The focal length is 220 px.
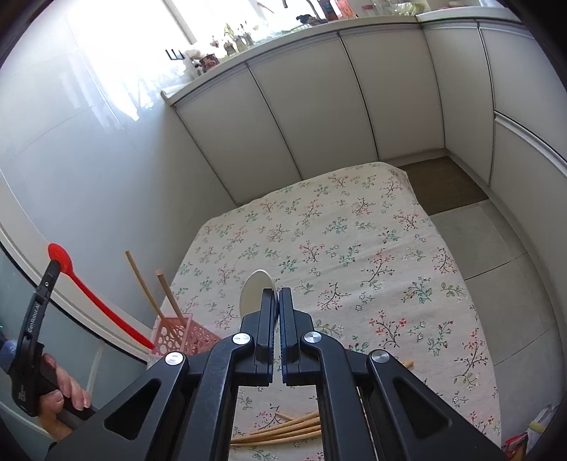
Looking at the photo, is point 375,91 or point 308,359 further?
point 375,91

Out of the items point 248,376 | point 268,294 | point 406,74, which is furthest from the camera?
point 406,74

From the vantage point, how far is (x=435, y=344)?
0.681 feet

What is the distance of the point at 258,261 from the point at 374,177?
13.62 inches

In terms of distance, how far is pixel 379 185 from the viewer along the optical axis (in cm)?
46.0

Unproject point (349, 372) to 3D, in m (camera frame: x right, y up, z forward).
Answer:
(0.023, -0.043, 0.058)

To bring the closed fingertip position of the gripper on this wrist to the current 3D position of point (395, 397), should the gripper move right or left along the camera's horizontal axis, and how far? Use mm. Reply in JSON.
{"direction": "right", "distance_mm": 34}

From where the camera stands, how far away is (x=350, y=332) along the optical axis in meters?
0.281

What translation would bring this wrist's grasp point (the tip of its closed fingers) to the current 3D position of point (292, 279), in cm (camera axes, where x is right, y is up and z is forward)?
(2.7, -3.6, 26.8)

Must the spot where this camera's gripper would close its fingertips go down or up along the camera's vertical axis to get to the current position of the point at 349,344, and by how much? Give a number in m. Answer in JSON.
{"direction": "down", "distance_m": 0.111}

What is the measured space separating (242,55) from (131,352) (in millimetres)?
1046

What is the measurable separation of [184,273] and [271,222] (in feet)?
0.875

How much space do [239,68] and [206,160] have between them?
1.623 ft

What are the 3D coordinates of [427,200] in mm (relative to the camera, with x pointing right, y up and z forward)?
(648, 167, 763)

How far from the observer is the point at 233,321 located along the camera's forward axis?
1.250 ft

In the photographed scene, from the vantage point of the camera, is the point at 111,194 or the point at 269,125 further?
the point at 269,125

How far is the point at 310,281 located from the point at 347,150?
2.579ft

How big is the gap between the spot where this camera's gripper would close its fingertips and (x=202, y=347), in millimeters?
241

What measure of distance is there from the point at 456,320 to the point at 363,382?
0.885 ft

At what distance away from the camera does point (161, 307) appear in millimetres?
461

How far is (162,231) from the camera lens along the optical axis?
2.240ft

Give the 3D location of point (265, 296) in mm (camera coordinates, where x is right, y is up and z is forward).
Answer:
(-6, -30, 114)

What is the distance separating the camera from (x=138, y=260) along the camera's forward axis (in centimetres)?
56.5

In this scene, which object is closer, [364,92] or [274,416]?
[274,416]

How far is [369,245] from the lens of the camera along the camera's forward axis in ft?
1.223

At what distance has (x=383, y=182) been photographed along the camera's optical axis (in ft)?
1.509

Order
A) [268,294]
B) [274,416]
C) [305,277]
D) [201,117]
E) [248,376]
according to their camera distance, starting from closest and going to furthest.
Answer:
[248,376], [268,294], [274,416], [305,277], [201,117]
